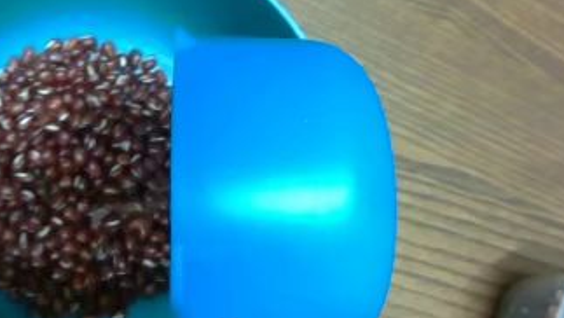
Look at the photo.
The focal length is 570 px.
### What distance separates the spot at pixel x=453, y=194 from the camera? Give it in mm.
351 mm

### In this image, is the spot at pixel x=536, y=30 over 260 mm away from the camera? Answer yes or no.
yes

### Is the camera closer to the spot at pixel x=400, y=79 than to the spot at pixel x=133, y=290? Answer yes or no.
no

